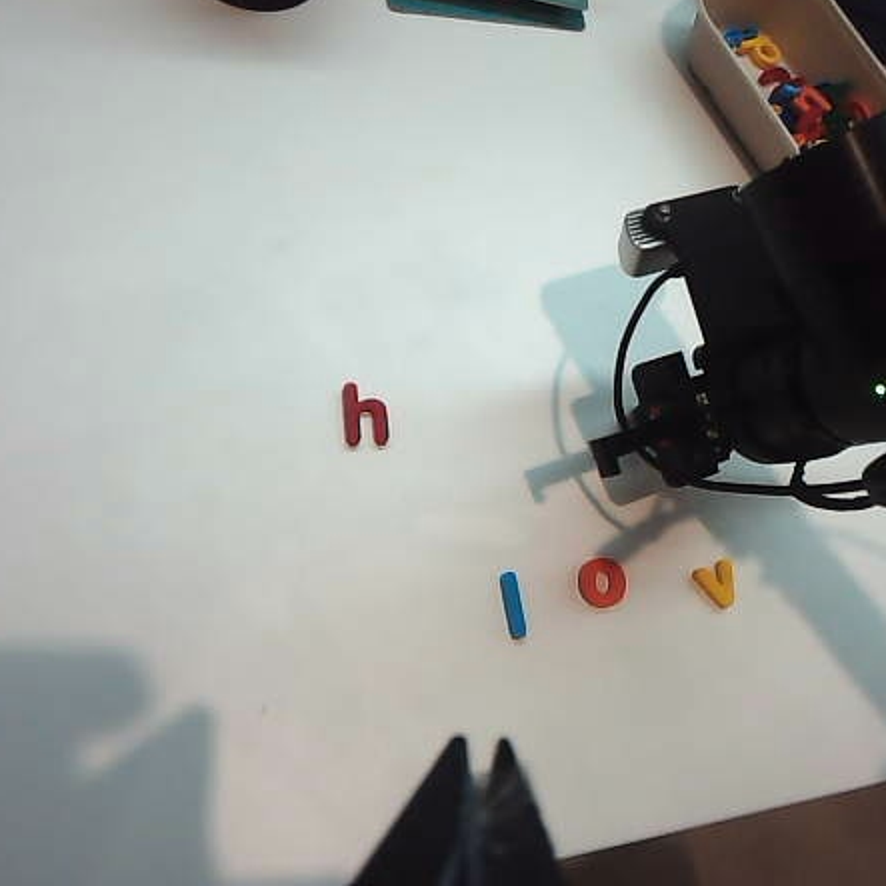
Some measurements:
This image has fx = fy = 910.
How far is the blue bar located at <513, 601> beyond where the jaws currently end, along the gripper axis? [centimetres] 27.5
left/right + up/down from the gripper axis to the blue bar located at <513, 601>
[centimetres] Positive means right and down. -2.0, 21.5
